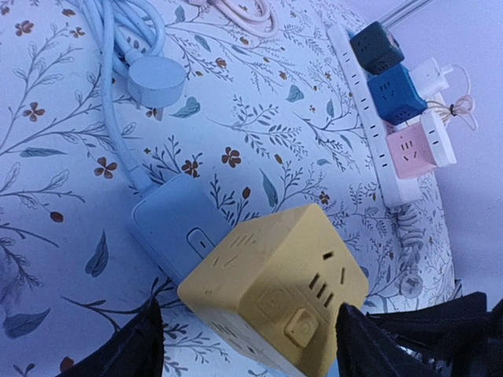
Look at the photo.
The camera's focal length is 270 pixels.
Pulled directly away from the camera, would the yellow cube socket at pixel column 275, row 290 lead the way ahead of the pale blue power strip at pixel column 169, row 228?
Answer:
No.
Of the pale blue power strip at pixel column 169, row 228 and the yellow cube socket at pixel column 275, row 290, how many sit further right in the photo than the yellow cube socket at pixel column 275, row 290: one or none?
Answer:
None.
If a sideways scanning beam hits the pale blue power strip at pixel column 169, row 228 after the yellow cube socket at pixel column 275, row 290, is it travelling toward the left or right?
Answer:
Left.
